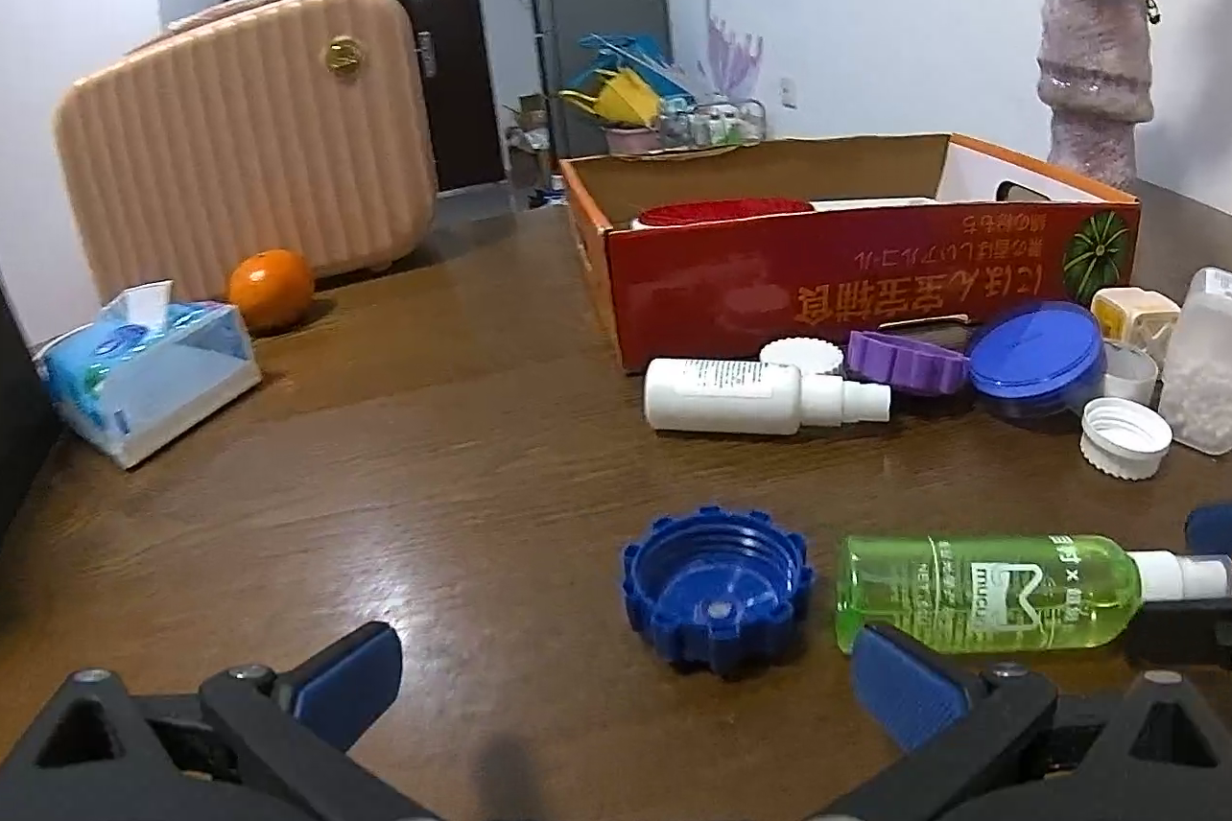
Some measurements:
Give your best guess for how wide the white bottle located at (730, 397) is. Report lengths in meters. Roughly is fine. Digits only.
0.03
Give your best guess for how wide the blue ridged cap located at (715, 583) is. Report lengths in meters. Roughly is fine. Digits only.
0.05
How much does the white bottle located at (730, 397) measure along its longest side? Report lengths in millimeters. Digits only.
98
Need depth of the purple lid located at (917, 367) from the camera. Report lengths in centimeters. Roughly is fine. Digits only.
27
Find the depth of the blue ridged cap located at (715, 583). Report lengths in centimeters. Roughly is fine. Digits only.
20
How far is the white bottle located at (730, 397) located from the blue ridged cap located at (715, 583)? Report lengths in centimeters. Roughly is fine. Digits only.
9
